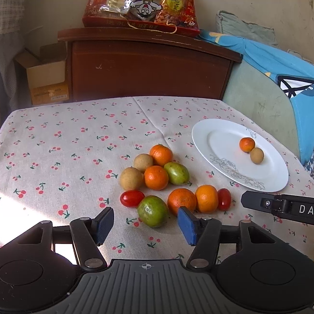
Input: Say which is more distant from the camera: the spot at pixel (52, 151) or the cardboard box at pixel (48, 72).
Output: The cardboard box at pixel (48, 72)
Input: How far away does the red snack box at pixel (142, 14) sit from the point where this was shot? Report lengths in cm.
Output: 44.7cm
Input: Of the orange at pixel (182, 201) and the white plate at pixel (209, 127), which has the smaller depth?
Output: The orange
Input: Give the depth of the brown wooden cabinet at pixel (147, 65) relative to the camera. Report lengths in cm.
Output: 39.4cm
Input: Estimate how far from the lens the brown longan at pixel (256, 155) is. Report lengths in cm.
Output: 28.0cm
Input: Would the spot at pixel (165, 169) be farther from the viewpoint than the spot at pixel (226, 238)? (yes/no)
Output: Yes
Input: Checking: how far is the spot at pixel (66, 308) from my camera right now? Report lengths in cm.
Output: 3.2cm
